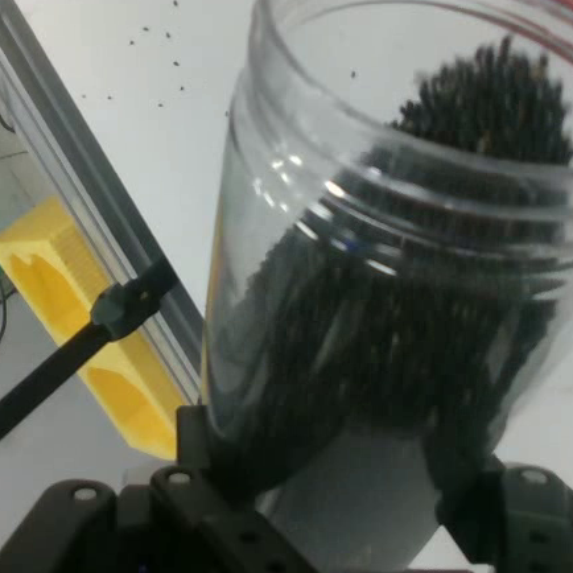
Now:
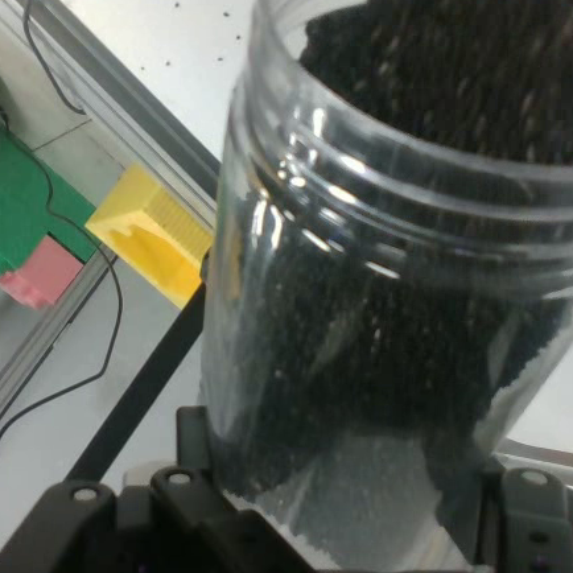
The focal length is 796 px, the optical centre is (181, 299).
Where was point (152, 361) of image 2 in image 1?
[21, 387]
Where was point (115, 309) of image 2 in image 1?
out of view
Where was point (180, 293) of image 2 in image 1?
[65, 334]
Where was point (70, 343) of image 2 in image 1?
out of view
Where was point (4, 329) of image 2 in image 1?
out of view
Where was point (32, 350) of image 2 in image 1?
out of view
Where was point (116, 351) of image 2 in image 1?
out of view
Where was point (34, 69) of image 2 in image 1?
out of view
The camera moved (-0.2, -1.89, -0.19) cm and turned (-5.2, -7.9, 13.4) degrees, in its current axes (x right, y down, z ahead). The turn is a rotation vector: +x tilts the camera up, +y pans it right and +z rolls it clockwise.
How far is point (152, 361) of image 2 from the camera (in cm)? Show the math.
In image 1: (21, 387)
Lens distortion: small
With the camera's turn undone = (21, 387) rotated by (5.2, 7.9, -13.4) degrees = (148, 335)
Shift in y = 335 - 361 = -26 px
Pixels from centre = 335 - 299 = 36 px
Depth = (focal length * move down - pixels from centre * move ahead) / shift = (796 * (-1.89) - 36 * (-0.19)) / (-26) = (-1504.44 - (-6.84)) / (-26) = -1497.6 / (-26) = 57.6 cm
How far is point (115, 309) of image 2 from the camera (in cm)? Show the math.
In image 1: out of view, so can't triangulate
Depth ~ 189.2 cm
